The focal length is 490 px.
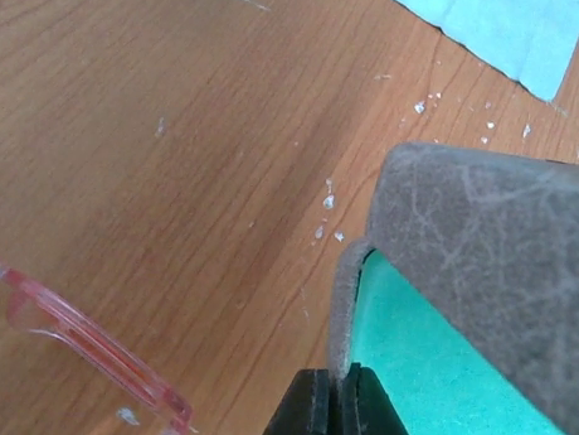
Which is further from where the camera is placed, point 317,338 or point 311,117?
point 311,117

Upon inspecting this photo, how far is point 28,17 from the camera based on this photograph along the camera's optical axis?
0.22m

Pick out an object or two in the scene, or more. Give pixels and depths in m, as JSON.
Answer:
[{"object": "sunglasses", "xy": [67, 333], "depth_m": 0.175}]

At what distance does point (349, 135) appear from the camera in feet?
0.79

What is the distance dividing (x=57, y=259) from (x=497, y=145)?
0.22 metres

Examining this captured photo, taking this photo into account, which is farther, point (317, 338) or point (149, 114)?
point (149, 114)

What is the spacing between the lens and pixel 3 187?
191 mm

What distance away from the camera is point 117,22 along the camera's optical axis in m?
0.23

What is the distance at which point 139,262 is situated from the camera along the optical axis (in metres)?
0.19

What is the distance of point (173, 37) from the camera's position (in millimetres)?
238

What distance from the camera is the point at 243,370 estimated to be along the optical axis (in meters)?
0.18

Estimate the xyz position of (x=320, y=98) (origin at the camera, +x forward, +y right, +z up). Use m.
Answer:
(0.245, 0.016, 0.059)

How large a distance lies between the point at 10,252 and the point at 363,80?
17.8cm

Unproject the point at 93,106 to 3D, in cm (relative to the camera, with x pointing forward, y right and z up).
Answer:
(21.3, -8.2, 4.7)

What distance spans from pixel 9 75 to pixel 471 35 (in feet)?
0.81

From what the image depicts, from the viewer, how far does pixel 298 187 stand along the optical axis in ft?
0.73

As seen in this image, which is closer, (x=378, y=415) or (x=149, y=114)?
(x=378, y=415)

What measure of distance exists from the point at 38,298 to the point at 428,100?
0.676 ft
